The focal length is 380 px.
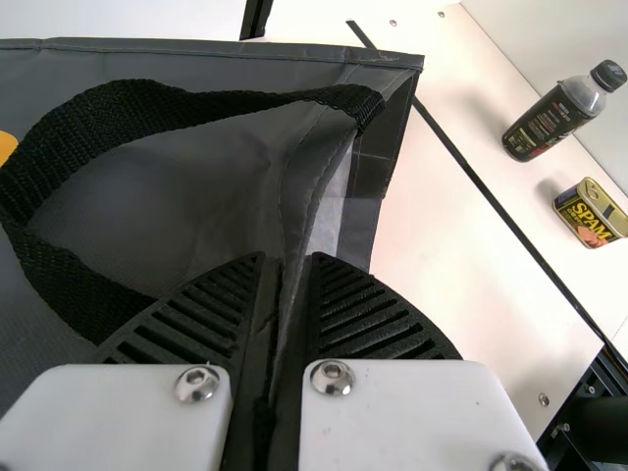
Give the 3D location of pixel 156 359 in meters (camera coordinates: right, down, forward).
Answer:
(-0.034, 0.028, 0.081)

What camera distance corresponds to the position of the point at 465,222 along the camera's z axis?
504 mm

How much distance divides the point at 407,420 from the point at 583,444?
500 millimetres

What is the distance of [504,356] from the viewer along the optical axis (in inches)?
17.17

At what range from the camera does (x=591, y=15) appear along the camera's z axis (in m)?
0.61

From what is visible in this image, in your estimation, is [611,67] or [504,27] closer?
[611,67]

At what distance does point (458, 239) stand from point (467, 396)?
17.60 inches

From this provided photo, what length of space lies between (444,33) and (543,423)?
2.066 ft

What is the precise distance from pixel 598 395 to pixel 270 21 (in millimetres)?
635

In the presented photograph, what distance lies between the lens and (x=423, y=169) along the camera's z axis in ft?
1.70

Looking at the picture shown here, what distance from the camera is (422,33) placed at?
2.173 ft

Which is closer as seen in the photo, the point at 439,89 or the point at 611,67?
the point at 611,67

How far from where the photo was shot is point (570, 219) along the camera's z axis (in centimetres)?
56.6

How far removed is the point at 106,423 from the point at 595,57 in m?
0.82

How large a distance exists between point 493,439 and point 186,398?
0.05m

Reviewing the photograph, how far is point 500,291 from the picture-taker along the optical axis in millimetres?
474

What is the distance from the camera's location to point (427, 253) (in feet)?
1.51

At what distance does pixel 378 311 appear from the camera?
0.10m

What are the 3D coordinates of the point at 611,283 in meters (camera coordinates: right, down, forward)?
(0.437, 0.079, 0.556)

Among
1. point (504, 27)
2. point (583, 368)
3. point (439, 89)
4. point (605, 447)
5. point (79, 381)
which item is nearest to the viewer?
point (79, 381)

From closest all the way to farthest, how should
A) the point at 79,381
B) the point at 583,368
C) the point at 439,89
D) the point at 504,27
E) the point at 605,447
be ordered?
1. the point at 79,381
2. the point at 605,447
3. the point at 583,368
4. the point at 439,89
5. the point at 504,27

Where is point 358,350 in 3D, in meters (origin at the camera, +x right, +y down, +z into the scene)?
(0.010, 0.027, 0.086)
